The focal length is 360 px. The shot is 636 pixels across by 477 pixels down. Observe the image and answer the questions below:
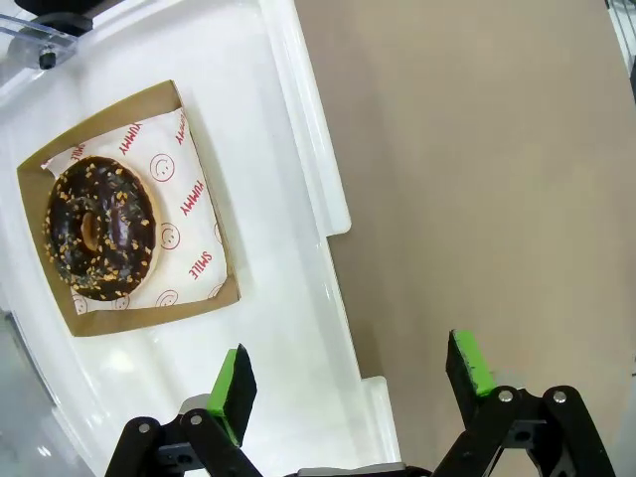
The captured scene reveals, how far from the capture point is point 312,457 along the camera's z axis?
25.7 cm

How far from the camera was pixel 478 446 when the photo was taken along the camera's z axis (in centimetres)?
7.6

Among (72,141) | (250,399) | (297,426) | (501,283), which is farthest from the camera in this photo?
(297,426)

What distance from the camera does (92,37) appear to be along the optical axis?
176 millimetres

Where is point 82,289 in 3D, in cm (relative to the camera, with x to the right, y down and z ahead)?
(-15.1, 3.0, 19.7)

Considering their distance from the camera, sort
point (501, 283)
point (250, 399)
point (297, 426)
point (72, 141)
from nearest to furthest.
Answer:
1. point (250, 399)
2. point (72, 141)
3. point (501, 283)
4. point (297, 426)

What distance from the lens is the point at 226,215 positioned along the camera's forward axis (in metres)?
0.215

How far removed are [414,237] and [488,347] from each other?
0.105m

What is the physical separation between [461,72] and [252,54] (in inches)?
5.09

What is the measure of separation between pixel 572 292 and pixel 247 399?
0.245 m

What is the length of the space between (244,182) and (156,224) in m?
0.059

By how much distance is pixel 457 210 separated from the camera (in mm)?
217

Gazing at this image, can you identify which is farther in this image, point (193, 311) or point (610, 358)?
point (610, 358)

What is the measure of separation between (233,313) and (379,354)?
4.10 inches

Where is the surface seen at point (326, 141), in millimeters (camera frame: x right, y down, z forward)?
(5, -54, 185)

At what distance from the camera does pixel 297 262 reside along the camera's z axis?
22.0 centimetres

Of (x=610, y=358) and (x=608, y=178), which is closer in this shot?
(x=608, y=178)

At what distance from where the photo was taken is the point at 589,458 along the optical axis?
61 millimetres

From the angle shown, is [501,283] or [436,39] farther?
[501,283]

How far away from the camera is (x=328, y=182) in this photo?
189 mm

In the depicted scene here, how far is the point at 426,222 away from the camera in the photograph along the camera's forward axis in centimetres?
22.0

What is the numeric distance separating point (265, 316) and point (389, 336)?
0.277ft

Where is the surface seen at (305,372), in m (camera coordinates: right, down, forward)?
(-0.008, 0.089, 0.238)
